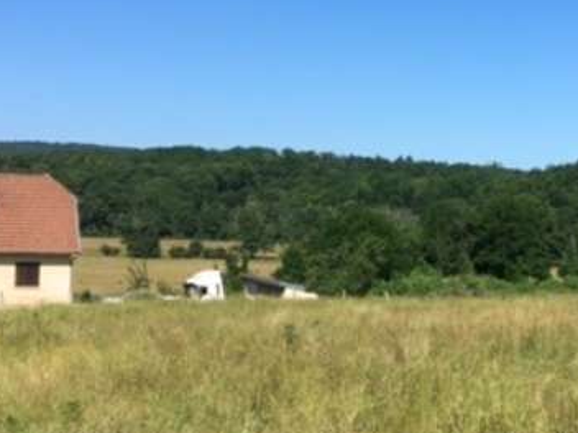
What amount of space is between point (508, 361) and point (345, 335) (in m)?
3.71

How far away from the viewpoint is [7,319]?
998 inches

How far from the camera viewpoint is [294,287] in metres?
79.0

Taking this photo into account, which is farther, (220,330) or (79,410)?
(220,330)

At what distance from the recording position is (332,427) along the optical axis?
574 cm

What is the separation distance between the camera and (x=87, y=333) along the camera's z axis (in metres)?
14.7

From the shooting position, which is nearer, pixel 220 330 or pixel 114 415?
pixel 114 415

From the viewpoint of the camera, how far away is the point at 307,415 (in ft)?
20.3

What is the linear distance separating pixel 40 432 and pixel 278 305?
69.8 ft

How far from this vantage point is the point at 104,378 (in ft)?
28.7

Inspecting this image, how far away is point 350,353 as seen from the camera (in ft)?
30.8

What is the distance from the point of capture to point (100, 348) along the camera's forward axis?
446 inches

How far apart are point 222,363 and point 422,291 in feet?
187

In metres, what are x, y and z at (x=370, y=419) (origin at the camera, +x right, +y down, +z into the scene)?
(0.57, 1.39, 6.03)

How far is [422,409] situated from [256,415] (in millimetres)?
1280

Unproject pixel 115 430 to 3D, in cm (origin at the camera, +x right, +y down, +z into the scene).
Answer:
(-117, 149, 643)

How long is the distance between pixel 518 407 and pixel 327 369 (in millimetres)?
2873

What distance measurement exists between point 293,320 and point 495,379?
906 cm

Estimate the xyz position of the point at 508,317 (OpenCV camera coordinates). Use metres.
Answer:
(3.50, 1.62, 13.68)

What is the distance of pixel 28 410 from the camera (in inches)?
286
